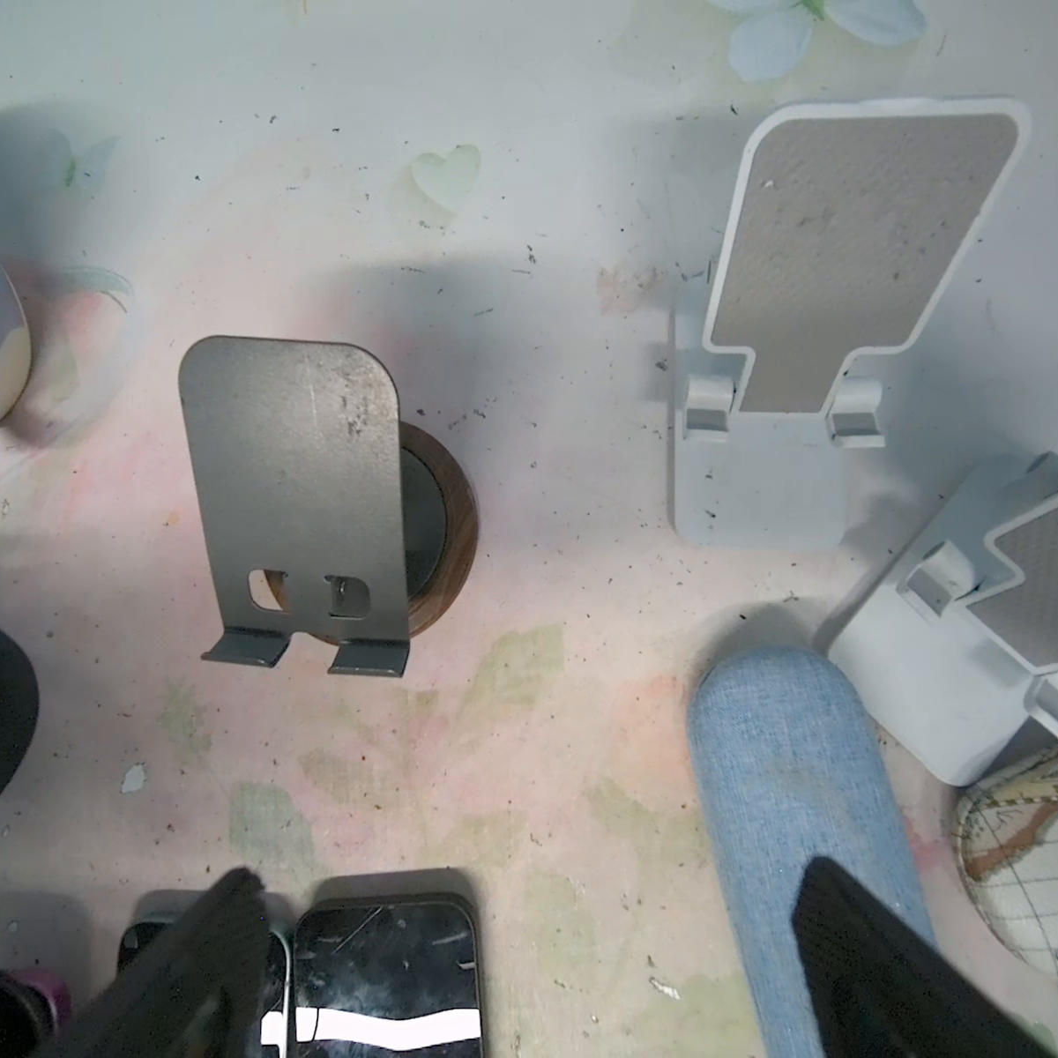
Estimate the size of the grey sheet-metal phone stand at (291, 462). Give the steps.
True span ≈ 9.2 cm
Endpoints: (286, 341), (300, 631)
Span in the image = √((300 - 286)² + (631 - 341)²) = 290 px
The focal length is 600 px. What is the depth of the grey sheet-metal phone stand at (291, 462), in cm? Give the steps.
Distance from the camera = focal length · true span / span in the image = 600 · 9.2 / 290 = 19.0 cm
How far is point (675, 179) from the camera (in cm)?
27.3
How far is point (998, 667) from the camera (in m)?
0.225
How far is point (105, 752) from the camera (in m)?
0.257
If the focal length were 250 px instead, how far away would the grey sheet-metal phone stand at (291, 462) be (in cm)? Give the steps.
Distance from the camera = focal length · true span / span in the image = 250 · 9.2 / 290 = 7.9 cm
